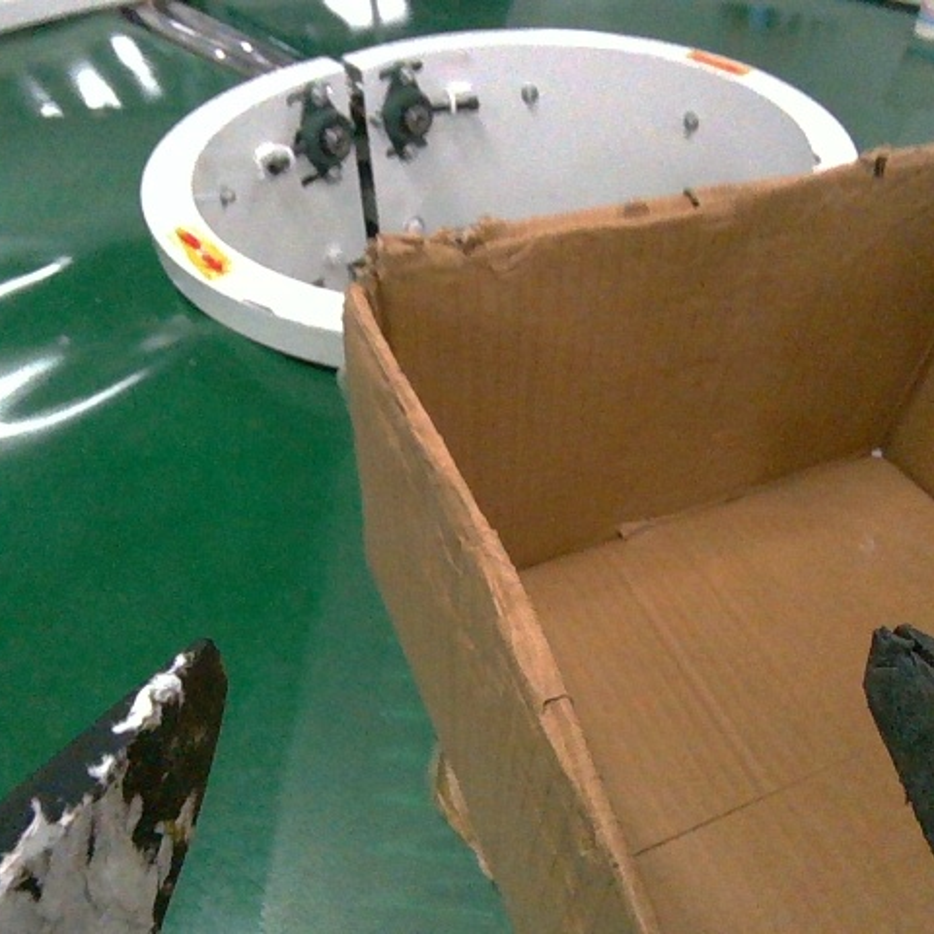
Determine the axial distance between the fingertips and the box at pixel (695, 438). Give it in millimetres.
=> Approx. 282 millimetres.
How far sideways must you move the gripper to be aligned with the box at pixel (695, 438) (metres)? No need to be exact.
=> Roughly 0.10 metres to the right for the box at pixel (695, 438).
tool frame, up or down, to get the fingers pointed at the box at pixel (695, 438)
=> In the gripper's own frame, the vertical direction toward the box at pixel (695, 438) is down.
